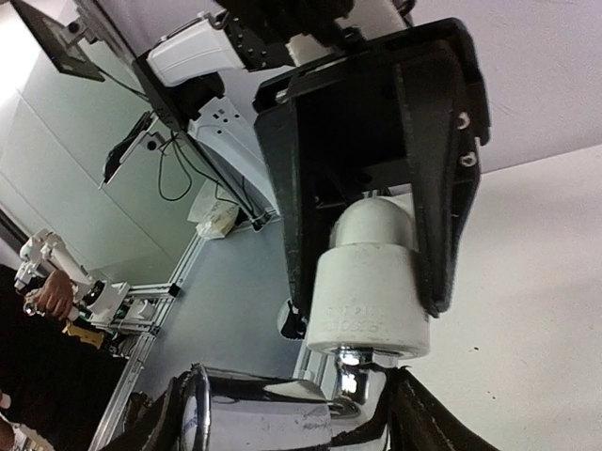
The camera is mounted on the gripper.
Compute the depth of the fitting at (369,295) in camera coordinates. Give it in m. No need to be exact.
0.08 metres
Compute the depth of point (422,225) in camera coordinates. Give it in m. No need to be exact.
0.08 metres
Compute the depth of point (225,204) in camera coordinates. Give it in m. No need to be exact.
0.82 metres
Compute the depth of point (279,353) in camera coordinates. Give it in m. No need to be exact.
0.48 metres
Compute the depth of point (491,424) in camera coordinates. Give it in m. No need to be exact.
0.26 metres
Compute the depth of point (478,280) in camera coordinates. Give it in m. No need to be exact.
0.39 metres
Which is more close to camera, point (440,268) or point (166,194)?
Point (440,268)
